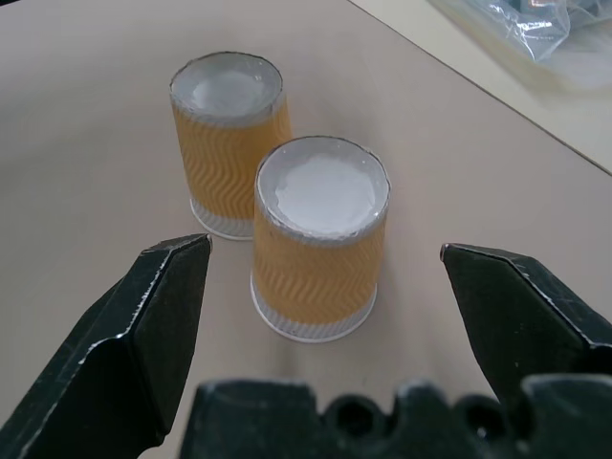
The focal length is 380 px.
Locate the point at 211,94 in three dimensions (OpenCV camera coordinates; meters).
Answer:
(-0.042, -0.064, 0.178)

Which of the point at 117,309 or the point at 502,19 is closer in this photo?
the point at 117,309

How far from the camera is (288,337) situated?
197 mm

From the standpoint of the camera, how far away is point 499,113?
1.021 feet

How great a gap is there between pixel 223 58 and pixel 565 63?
12.98 inches

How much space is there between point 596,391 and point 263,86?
0.554 feet

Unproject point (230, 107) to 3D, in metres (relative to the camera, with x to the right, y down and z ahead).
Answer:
(-0.033, -0.056, 0.175)

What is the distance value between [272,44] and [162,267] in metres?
0.347

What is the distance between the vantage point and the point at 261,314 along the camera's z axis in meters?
0.204

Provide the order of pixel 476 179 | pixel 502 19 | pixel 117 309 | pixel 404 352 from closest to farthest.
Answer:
pixel 117 309 → pixel 404 352 → pixel 476 179 → pixel 502 19

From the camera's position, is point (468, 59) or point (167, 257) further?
point (468, 59)

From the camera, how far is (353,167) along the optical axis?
0.497 feet

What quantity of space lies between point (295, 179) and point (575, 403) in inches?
4.45

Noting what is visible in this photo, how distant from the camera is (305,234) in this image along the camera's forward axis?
13.6cm

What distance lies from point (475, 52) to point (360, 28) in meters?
0.117

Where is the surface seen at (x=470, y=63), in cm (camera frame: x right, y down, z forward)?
(15.8, -15.5, 34.9)

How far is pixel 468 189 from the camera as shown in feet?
0.858

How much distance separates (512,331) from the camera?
0.074 meters

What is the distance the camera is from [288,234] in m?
0.140

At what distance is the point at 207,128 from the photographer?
0.173 meters

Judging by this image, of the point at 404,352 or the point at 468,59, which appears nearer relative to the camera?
the point at 404,352

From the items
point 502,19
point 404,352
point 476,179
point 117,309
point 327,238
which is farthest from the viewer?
point 502,19

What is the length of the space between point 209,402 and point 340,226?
0.094m
